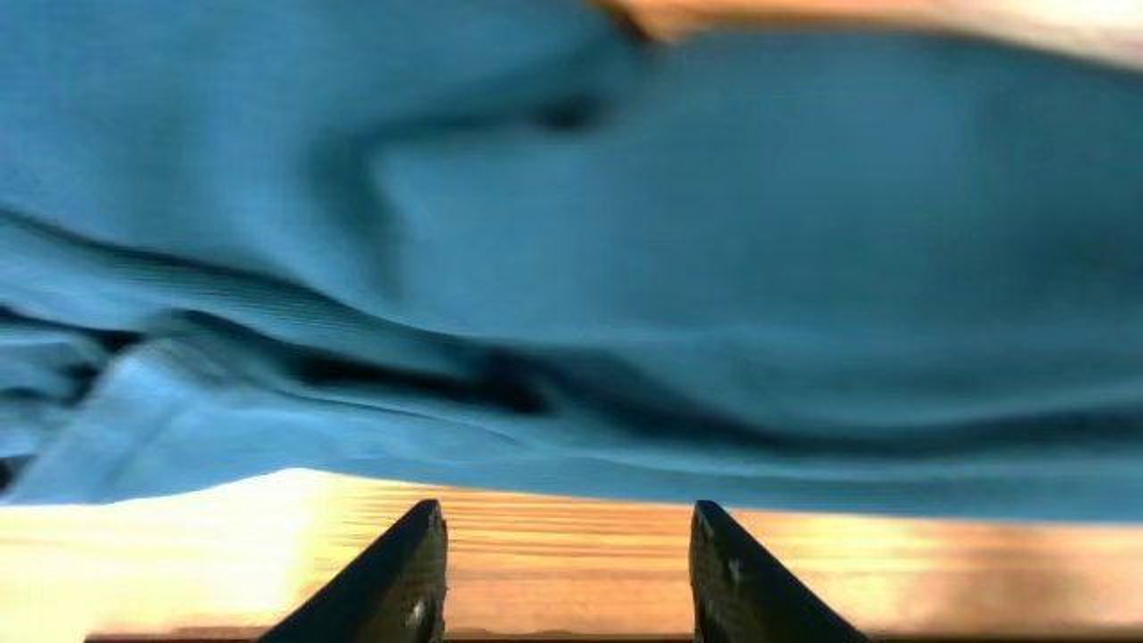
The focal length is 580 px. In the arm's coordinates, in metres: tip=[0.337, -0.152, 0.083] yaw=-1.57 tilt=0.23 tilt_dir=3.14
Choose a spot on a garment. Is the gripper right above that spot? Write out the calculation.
Garment: pixel (447, 242)
Going straight down, the gripper lands at: (571, 246)
Offset right in the image ≈ -0.035 m
Offset up in the image ≈ 0.000 m
Image right, in the arm's axes = (cos(yaw), sin(yaw)) = (cos(-1.57), sin(-1.57)) = (0.001, -1.000)
Image up, in the arm's axes = (-sin(yaw), cos(yaw)) = (1.000, 0.001)
Move = offset right × image right + offset up × image up = -0.035 × (0.001, -1.000) + 0.000 × (1.000, 0.001) = (0.000, 0.035) m
Target = tip + move = (0.337, -0.152) + (0.000, 0.035) = (0.337, -0.117) m
Distance to move = √(0.000² + 0.035²) = 0.035 m
Lined up (within 0.02 m)? 0.035 ≥ 0.02, so no
